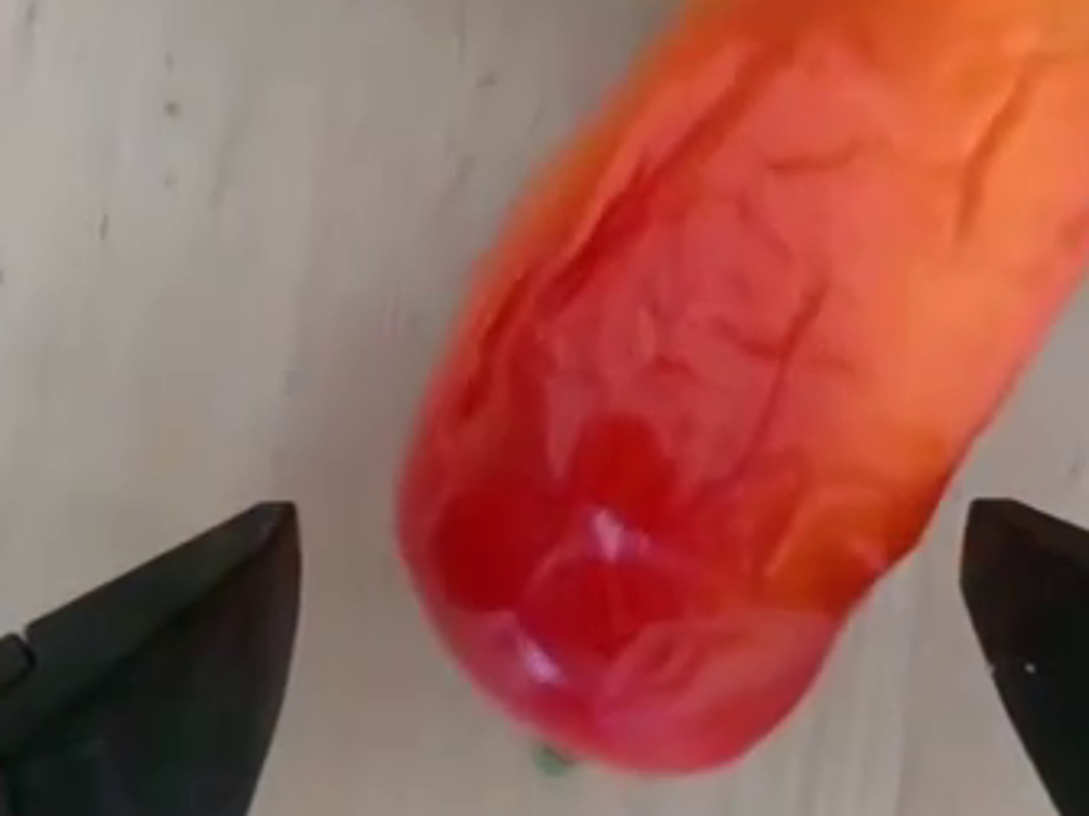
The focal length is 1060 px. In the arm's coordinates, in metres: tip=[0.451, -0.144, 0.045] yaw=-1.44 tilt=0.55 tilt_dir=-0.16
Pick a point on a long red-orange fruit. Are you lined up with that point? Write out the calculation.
Long red-orange fruit: at (768, 310)
Going straight down, the gripper lands at: (628, 543)
Error right in the image ≈ 0.010 m
Error up in the image ≈ 0.022 m
Image right, in the arm's axes = (cos(yaw), sin(yaw)) = (cos(-1.44), sin(-1.44)) = (0.130, -0.991)
Image up, in the arm's axes = (-sin(yaw), cos(yaw)) = (0.991, 0.130)
Move = error right · image right + error up · image up = 0.010 · (0.130, -0.991) + 0.022 · (0.991, 0.130) = (0.023, -0.007) m
Goal = tip + move = (0.451, -0.144) + (0.023, -0.007) = (0.474, -0.151) m
Distance to move = √(0.023² + (-0.007)²) = 0.024 m
Lined up (within 0.02 m)? 0.024 ≥ 0.02, so no
